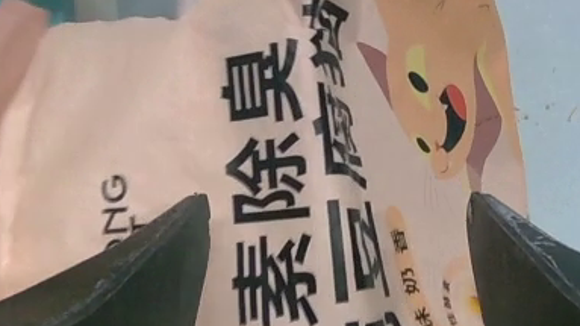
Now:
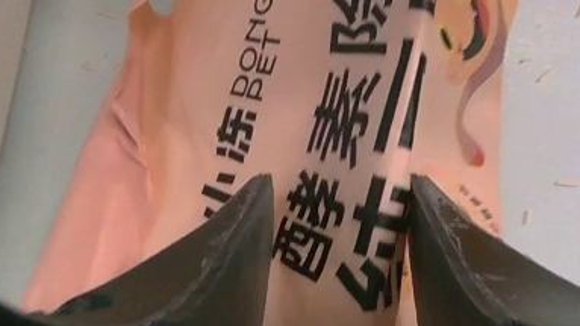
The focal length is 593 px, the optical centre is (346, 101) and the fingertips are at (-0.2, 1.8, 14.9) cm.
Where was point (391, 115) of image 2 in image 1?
[343, 267]
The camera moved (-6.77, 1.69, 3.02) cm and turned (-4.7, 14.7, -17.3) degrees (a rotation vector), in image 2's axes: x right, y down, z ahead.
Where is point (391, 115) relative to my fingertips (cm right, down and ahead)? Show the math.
Match in image 1: (343, 267)
Lens distortion: small
Without the rotation = (343, 267) rotated by (4.7, -14.7, 17.3) degrees = (147, 190)
Parallax in x = 147 - 391 = -244 px
Pixels from centre = 147 - 346 = -199 px
Depth = (focal length * move right - pixels from centre * move ahead) / parallax = (593 * (-6.77) - (-199) * 3.02) / (-244) = (-4014.61 - (-600.98)) / (-244) = -3413.63 / (-244) = 14.0 cm
Right of the camera = (x - centre x) * depth / focal length = (391 - 346) * 14.0 / 593 = 1.1 cm
Down from the camera = (y - centre y) * depth / focal length = (115 - 101) * 14.0 / 593 = 0.3 cm
Offset = (right, down, depth) - fingertips = (1.1, 0.3, 14.0) - (-0.2, 1.8, 14.9) = (1.3, -1.5, -0.9) cm
Between the fingers? maybe
